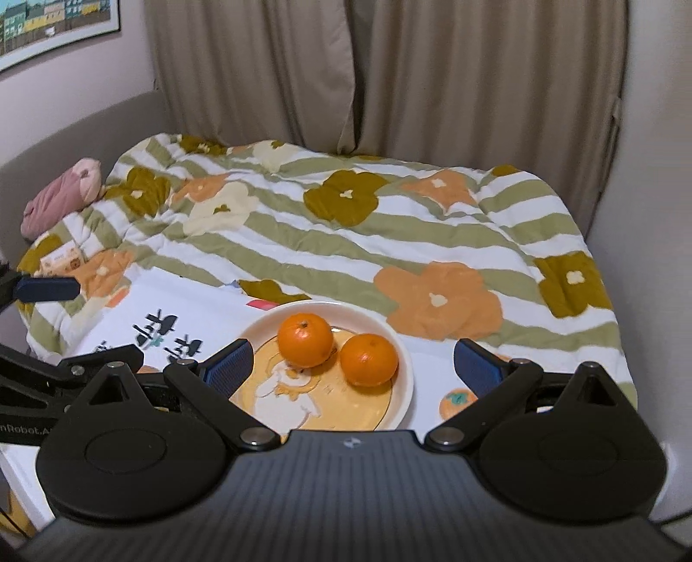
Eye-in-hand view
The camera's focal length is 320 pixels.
camera-to-flower-patterned striped quilt located at column 346, row 225 distance: 34.8in
the spot at column 267, row 76 distance from viewpoint: 45.6in
farther from viewpoint the spot at column 325, row 350 vs the spot at column 307, row 294: the spot at column 307, row 294
the spot at column 111, row 335 depth estimate: 14.5in
nearest to cam (the spot at column 336, row 234|the spot at column 160, row 151): the spot at column 336, row 234
the spot at column 181, row 221 z-depth: 36.7in
